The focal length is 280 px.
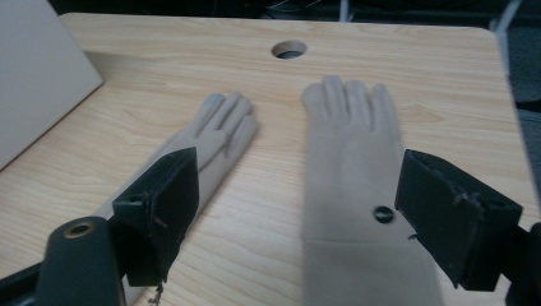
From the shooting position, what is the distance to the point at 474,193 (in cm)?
6.7

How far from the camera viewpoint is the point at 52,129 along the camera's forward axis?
1.102ft

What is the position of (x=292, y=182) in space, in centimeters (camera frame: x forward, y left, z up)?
(24.2, -2.0, -2.6)

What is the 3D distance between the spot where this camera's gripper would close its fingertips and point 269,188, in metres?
0.13

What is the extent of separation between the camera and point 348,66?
13.44 inches

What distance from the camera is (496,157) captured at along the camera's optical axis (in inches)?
9.12

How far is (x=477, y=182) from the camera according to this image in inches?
2.82

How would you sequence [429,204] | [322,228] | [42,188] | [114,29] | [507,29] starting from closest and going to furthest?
[429,204]
[322,228]
[42,188]
[114,29]
[507,29]

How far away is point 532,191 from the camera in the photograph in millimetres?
208

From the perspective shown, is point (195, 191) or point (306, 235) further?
point (306, 235)

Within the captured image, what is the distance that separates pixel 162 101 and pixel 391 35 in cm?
31.6

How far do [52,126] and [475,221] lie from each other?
1.379 feet

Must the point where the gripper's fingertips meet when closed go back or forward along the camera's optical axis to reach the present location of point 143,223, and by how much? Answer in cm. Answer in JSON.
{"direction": "back", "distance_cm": 4.7}

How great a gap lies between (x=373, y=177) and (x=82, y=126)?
0.33 metres

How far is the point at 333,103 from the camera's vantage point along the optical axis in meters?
0.28

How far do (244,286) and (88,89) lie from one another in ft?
1.10

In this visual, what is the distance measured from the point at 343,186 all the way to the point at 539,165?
1.05 meters

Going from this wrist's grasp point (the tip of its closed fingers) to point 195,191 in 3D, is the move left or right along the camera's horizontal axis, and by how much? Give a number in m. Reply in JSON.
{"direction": "left", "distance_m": 0.034}

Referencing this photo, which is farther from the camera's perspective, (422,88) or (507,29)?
(507,29)

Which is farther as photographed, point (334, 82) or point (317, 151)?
point (334, 82)

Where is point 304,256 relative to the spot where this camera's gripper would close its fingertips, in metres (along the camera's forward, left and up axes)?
(0.083, -0.015, -0.067)

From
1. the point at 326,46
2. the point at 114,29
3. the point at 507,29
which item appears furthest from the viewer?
the point at 507,29

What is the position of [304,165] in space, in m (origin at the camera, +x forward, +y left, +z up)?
(0.253, -0.031, -0.011)

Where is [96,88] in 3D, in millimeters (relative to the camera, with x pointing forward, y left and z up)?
(379, 239, 88)

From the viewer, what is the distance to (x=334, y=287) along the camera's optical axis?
182 mm

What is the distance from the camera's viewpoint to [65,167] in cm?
29.1

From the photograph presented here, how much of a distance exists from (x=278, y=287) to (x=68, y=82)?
35.0 cm
